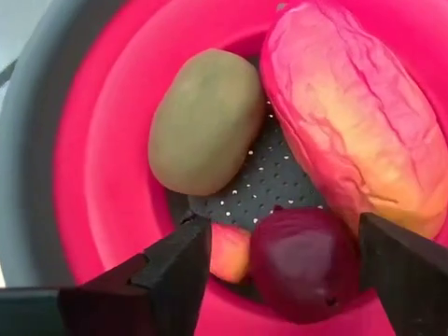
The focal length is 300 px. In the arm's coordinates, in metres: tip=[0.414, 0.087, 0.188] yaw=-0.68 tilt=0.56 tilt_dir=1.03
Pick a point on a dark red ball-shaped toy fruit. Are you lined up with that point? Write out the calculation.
Dark red ball-shaped toy fruit: at (302, 261)
Where the gripper would land: (284, 224)
Offset right in the picture ≈ 0.007 m
Offset up in the picture ≈ -0.014 m
Picture right, in the arm's axes = (cos(yaw), sin(yaw)) = (cos(-0.68), sin(-0.68)) = (0.778, -0.629)
Picture up, in the arm's axes = (-sin(yaw), cos(yaw)) = (0.629, 0.778)
Move = offset right × picture right + offset up × picture up = 0.007 × (0.778, -0.629) + (-0.014) × (0.629, 0.778) = (-0.003, -0.015) m
Goal = tip + move = (0.414, 0.087) + (-0.003, -0.015) = (0.411, 0.072) m
Length of the move = √((-0.003)² + (-0.015)²) = 0.015 m
Lined up (within 0.02 m)? 0.015 < 0.02, so yes
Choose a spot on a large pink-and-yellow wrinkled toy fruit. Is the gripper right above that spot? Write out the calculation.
Large pink-and-yellow wrinkled toy fruit: at (357, 121)
Where the gripper would land: (284, 224)
Offset right in the picture ≈ 0.029 m
Offset up in the picture ≈ 0.036 m
Picture right, in the arm's axes = (cos(yaw), sin(yaw)) = (cos(-0.68), sin(-0.68)) = (0.778, -0.629)
Picture up, in the arm's axes = (-sin(yaw), cos(yaw)) = (0.629, 0.778)
Move = offset right × picture right + offset up × picture up = 0.029 × (0.778, -0.629) + 0.036 × (0.629, 0.778) = (0.045, 0.010) m
Goal = tip + move = (0.414, 0.087) + (0.045, 0.010) = (0.459, 0.097) m
Length of the move = √(0.045² + 0.010²) = 0.046 m
Lined up (within 0.02 m)? 0.046 ≥ 0.02, so no
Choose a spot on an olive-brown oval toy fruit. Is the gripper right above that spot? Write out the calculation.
Olive-brown oval toy fruit: at (204, 121)
Where the gripper would land: (284, 224)
Offset right in the picture ≈ -0.032 m
Offset up in the picture ≈ 0.043 m
Picture right, in the arm's axes = (cos(yaw), sin(yaw)) = (cos(-0.68), sin(-0.68)) = (0.778, -0.629)
Picture up, in the arm's axes = (-sin(yaw), cos(yaw)) = (0.629, 0.778)
Move = offset right × picture right + offset up × picture up = -0.032 × (0.778, -0.629) + 0.043 × (0.629, 0.778) = (0.002, 0.054) m
Goal = tip + move = (0.414, 0.087) + (0.002, 0.054) = (0.416, 0.141) m
Length of the move = √(0.002² + 0.054²) = 0.054 m
Lined up (within 0.02 m)? 0.054 ≥ 0.02, so no
